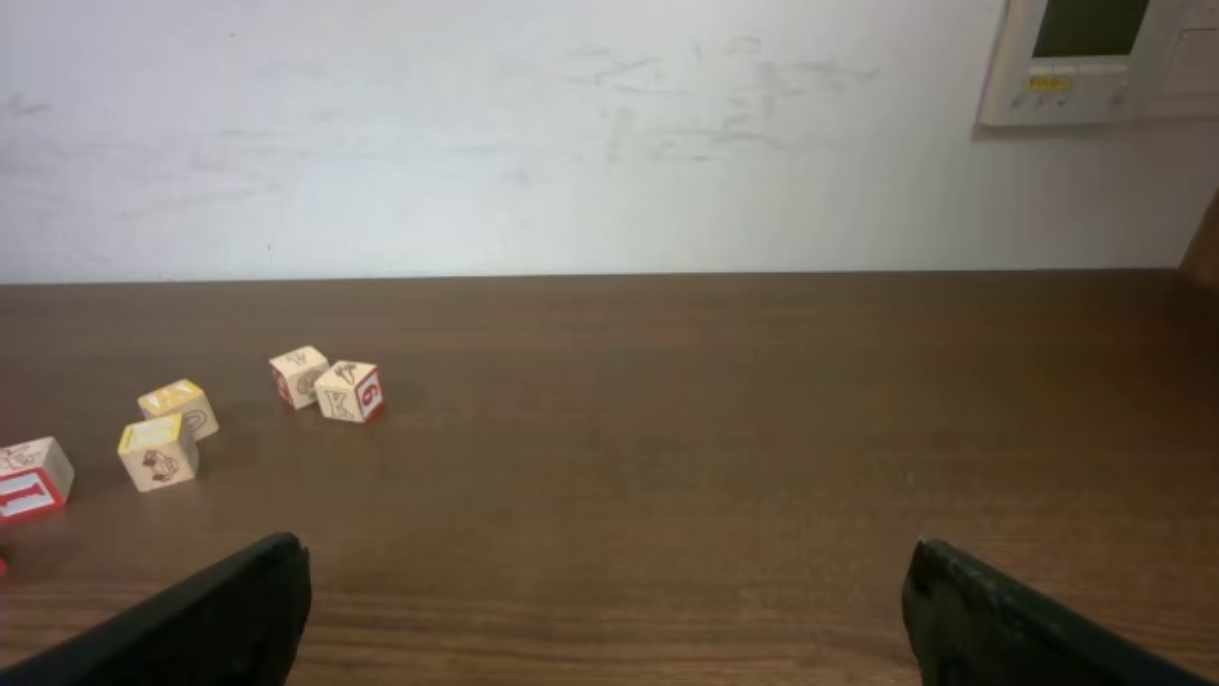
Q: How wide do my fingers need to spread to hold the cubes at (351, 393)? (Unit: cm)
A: 4.2
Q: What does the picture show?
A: It shows a gripper's view of printed wooden blocks on a dark brown wooden surface in front of a white wall.
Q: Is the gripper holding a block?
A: No, it's empty.
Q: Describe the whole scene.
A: Several wooden toy blocks with printed letters and pictures sit on the left side of a dark brown wooden surface. Behind it is a white wall with some scuff marks and a white device with a dark screen at the upper right. Two dark gripper fingers reach in from the bottom corners.
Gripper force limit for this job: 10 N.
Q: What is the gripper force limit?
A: The gripper force limit is 10 N.
